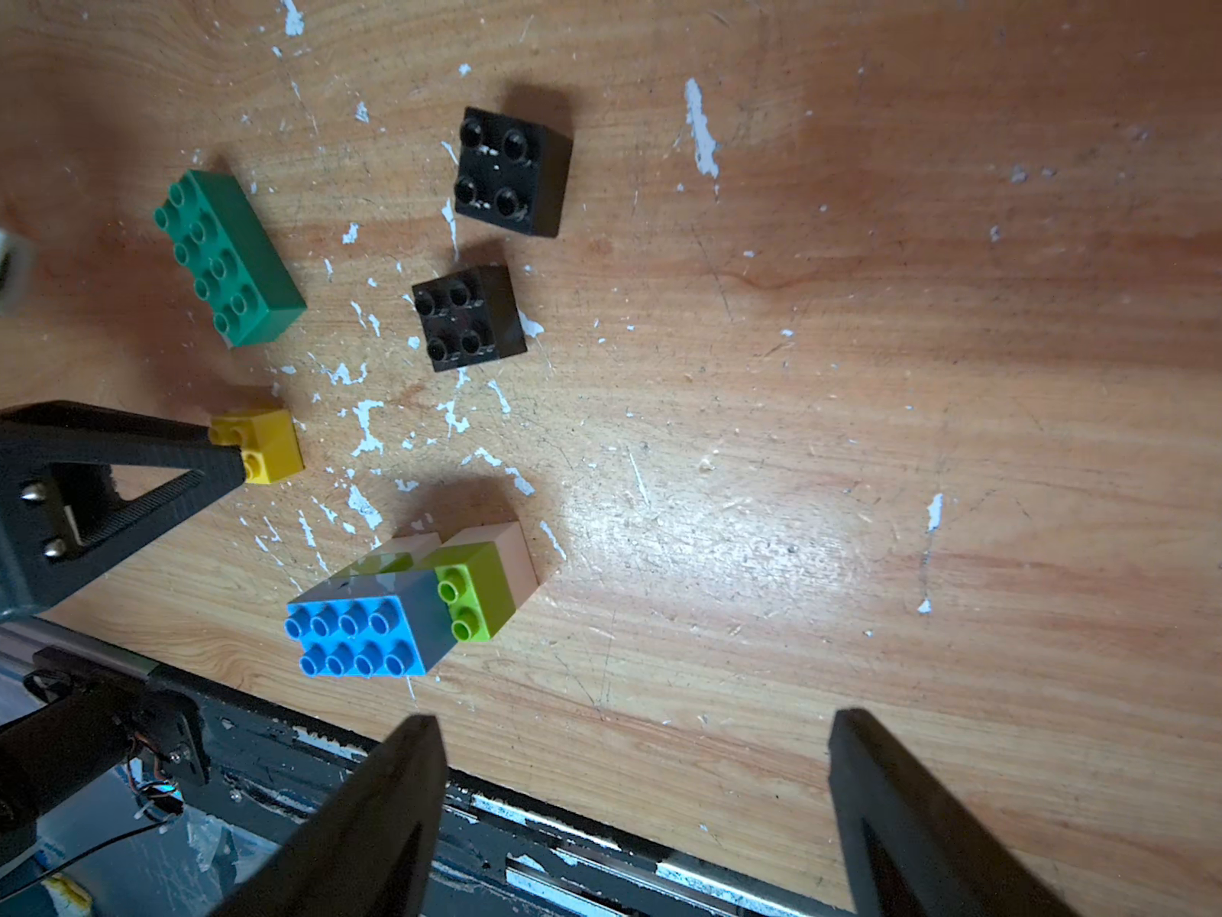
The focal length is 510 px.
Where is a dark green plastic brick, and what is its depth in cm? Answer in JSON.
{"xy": [205, 218], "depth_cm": 22.2}
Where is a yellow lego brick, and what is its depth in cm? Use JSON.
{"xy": [262, 431], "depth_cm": 25.5}
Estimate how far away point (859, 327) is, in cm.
16.5
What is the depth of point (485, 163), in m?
0.174
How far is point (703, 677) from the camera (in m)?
0.221
